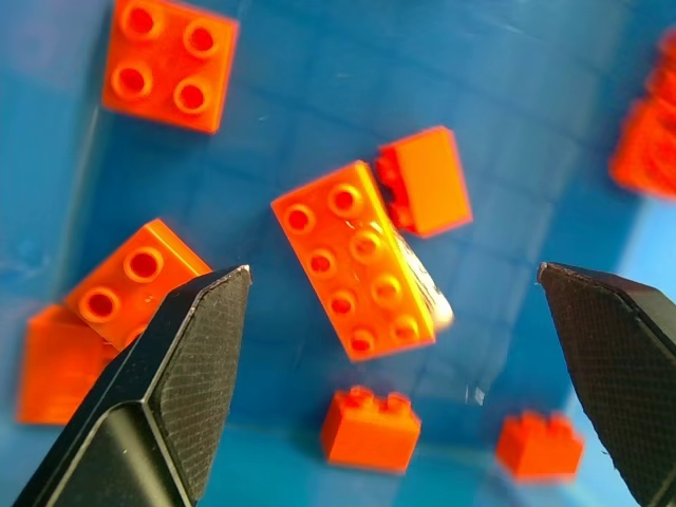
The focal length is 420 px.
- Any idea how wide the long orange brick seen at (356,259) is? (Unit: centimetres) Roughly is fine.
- About 3 centimetres across.
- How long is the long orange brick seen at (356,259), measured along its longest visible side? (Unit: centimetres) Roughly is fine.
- Around 6 centimetres, longest side.
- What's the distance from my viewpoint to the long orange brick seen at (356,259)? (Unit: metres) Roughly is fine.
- Roughly 0.13 metres.
